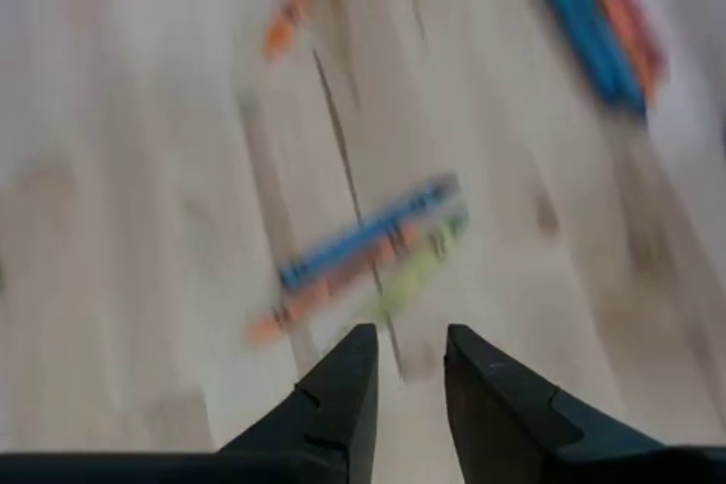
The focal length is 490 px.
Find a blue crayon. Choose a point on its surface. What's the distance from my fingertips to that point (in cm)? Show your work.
Where the fingertips would meet: pixel (422, 352), depth ≈ 10.9 cm
Blue crayon: pixel (304, 269), depth ≈ 22.4 cm
Ahead = object depth - fingertip depth = 22.4 - 10.9 = 11.5 cm
Right of the fingertips ≈ -4.2 cm
Down from the fingertips ≈ -1.8 cm
Distance = sqrt(ahead^2 + right^2 + down^2) = sqrt(11.5^2 + (-4.2)^2 + (-1.8)^2) = 12.4 cm
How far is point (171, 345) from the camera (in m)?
0.223
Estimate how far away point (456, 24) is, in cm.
24.5
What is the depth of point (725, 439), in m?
0.199
